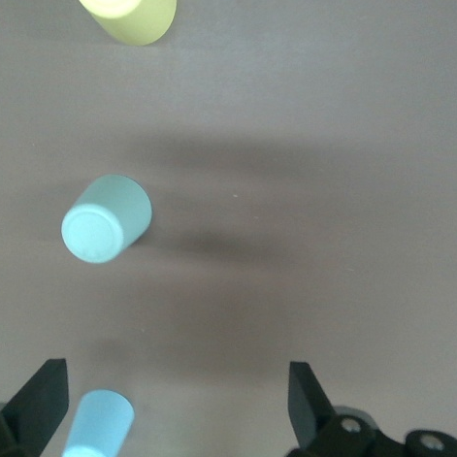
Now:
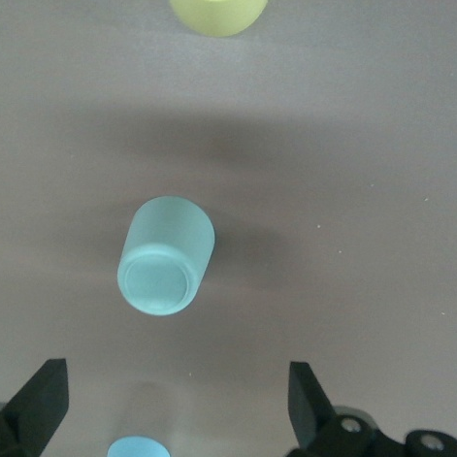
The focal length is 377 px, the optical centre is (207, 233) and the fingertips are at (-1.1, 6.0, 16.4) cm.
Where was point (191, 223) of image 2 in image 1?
[127, 194]
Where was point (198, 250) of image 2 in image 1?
[129, 214]
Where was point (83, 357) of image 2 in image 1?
[56, 321]
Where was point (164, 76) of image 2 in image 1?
[100, 77]
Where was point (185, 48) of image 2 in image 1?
[114, 56]
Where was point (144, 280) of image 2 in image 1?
[81, 233]
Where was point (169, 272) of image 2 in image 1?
[101, 227]
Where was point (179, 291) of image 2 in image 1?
[109, 242]
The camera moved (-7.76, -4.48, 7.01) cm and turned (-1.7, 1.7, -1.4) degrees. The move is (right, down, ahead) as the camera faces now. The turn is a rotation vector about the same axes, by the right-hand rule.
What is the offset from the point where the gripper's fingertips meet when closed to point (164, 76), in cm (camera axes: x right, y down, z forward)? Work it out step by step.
Same point in image 1: (100, 77)
Lens distortion: small
With the camera's turn undone = (100, 77) rotated by (1.7, -1.7, 1.4) degrees = (90, 59)
Disparity in x = 90 − 164 = -74 px
Pixels from centre = 90 − 207 = -117 px
Depth = (focal length × move right − pixels from centre × move ahead) / disparity = (377 × (-7.76) − (-117) × 7.01) / (-74) = (-2925.52 − (-820.17)) / (-74) = -2105.35 / (-74) = 28.5 cm
Right of the camera = (x − centre x) × depth / focal length = (164 − 207) × 28.5 / 377 = -3.3 cm
Down from the camera = (y − centre y) × depth / focal length = (76 − 233) × 28.5 / 377 = -11.9 cm
From the fingertips = (right, down, depth) − fingertips = (-3.3, -11.9, 28.5) − (-1.1, 6.0, 16.4) = (-2.2, -17.9, 12.1) cm
Is that point where the fingertips would close? no
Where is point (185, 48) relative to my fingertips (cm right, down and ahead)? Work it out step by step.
Same point in image 1: (114, 56)
Lens distortion: small
With the camera's turn undone = (114, 56) rotated by (1.7, -1.7, 1.4) degrees = (105, 38)
Disparity in x = 105 − 185 = -80 px
Pixels from centre = 105 − 207 = -102 px
Depth = (focal length × move right − pixels from centre × move ahead) / disparity = (377 × (-7.76) − (-102) × 7.01) / (-80) = (-2925.52 − (-715.02)) / (-80) = -2210.5 / (-80) = 27.6 cm
Right of the camera = (x − centre x) × depth / focal length = (185 − 207) × 27.6 / 377 = -1.6 cm
Down from the camera = (y − centre y) × depth / focal length = (48 − 233) × 27.6 / 377 = -13.5 cm
From the fingertips = (right, down, depth) − fingertips = (-1.6, -13.5, 27.6) − (-1.1, 6.0, 16.4) = (-0.5, -19.5, 11.2) cm
Is that point where the fingertips would close? no
